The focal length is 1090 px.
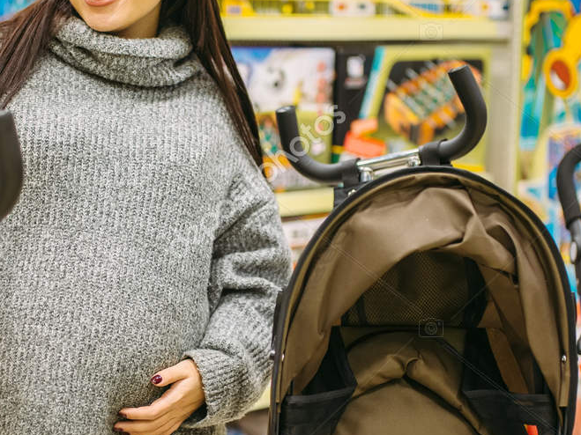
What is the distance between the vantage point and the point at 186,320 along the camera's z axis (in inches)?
59.7

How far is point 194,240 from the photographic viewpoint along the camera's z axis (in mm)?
1526

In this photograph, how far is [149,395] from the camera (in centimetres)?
148

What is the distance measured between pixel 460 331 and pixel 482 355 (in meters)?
0.05

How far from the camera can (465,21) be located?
3335mm

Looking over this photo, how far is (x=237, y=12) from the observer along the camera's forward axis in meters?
2.85

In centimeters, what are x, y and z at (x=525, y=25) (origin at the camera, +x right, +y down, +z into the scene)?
(70, -57, 341)

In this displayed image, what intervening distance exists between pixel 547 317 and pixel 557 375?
86 mm

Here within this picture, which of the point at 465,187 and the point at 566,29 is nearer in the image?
the point at 465,187

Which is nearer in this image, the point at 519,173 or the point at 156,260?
the point at 156,260

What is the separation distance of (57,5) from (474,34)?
200 centimetres

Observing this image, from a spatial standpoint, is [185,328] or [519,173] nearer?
[185,328]

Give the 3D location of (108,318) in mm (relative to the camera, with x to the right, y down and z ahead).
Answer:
(-246, 136, 1452)

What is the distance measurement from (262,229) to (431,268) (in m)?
0.32

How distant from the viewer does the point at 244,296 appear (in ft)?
5.21

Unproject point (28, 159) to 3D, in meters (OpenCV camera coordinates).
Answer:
(-0.35, -0.08, 1.45)

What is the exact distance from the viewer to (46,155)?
1456 millimetres

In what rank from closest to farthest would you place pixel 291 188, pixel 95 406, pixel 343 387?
pixel 95 406
pixel 343 387
pixel 291 188

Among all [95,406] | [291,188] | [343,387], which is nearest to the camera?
[95,406]

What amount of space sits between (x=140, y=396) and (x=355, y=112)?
1.79 m

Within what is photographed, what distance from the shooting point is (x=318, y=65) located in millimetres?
3042

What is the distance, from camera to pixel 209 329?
60.6 inches

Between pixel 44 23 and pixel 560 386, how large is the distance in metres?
0.90
